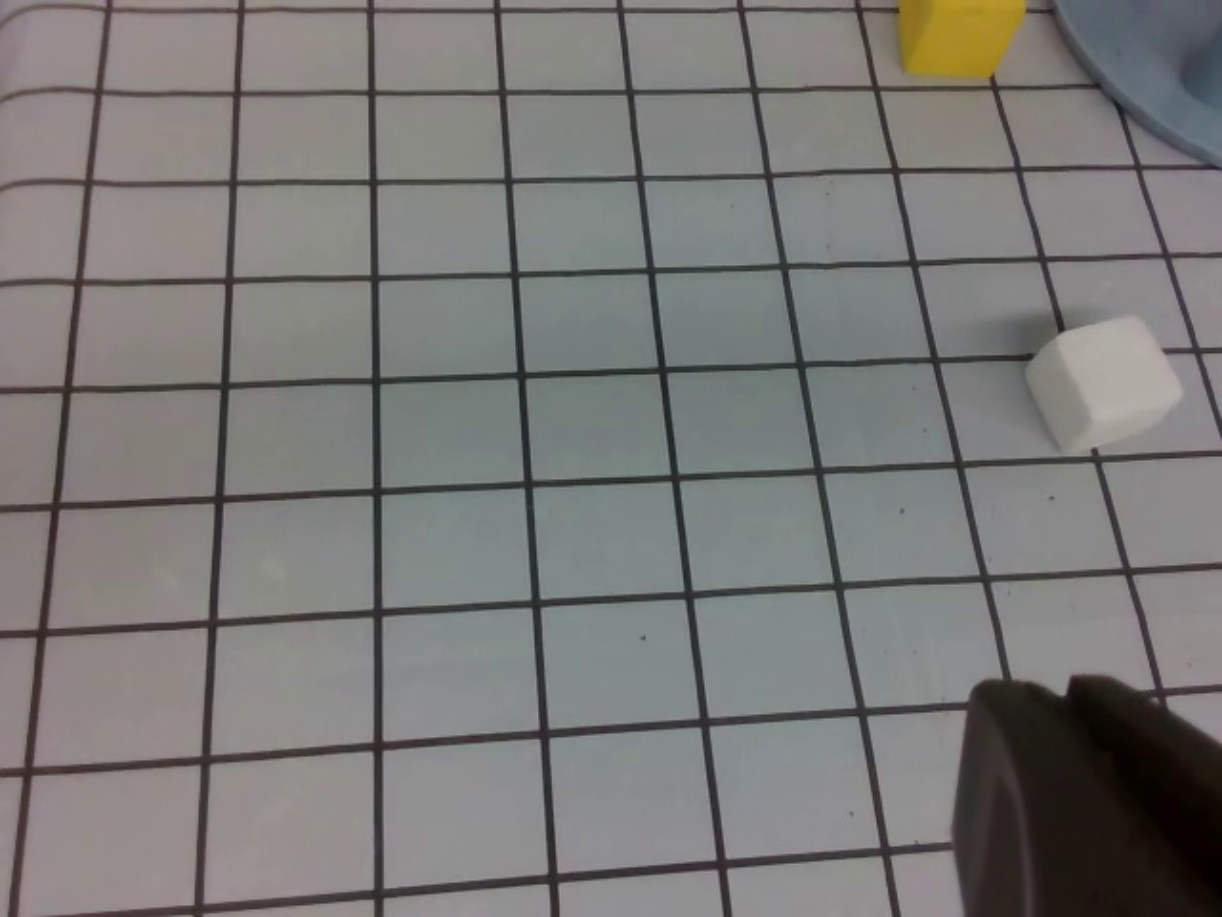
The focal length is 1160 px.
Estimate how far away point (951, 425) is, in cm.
44.2
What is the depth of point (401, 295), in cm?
44.0
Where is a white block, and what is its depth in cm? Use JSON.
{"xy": [1106, 383], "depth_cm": 42.4}
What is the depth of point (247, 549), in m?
0.39
